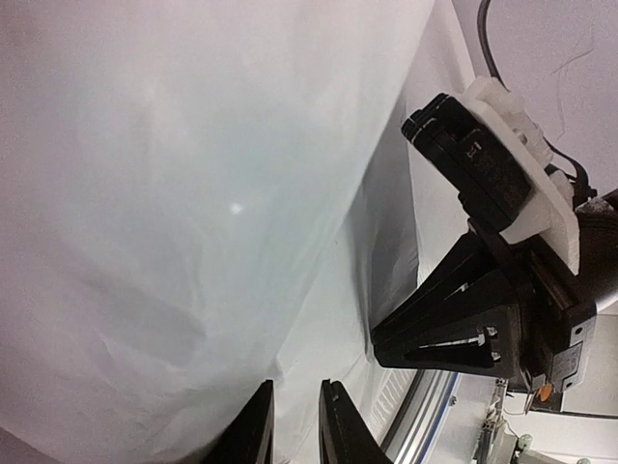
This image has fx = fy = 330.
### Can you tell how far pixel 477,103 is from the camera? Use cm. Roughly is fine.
around 10 cm

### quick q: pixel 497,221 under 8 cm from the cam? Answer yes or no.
no

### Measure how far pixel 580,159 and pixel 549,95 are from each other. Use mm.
around 137 mm

